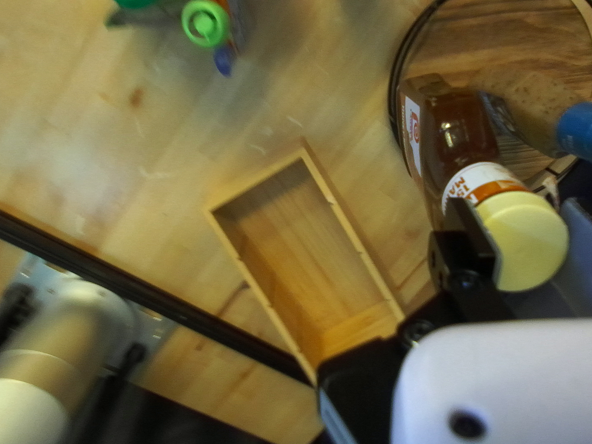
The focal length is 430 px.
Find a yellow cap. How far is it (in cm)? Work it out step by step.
Position in the image: (528, 232)
Endpoints: (514, 191), (539, 285)
Apparent size = sqrt((539 - 514)**2 + (285 - 191)**2) = 97 px
Physical size ~ 3.5 cm
Depth = focal length * physical size / apparent size = 430 * 3.5 / 97 = 15.5 cm
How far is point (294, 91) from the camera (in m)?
0.469
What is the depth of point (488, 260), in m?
0.130
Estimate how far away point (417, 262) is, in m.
0.574
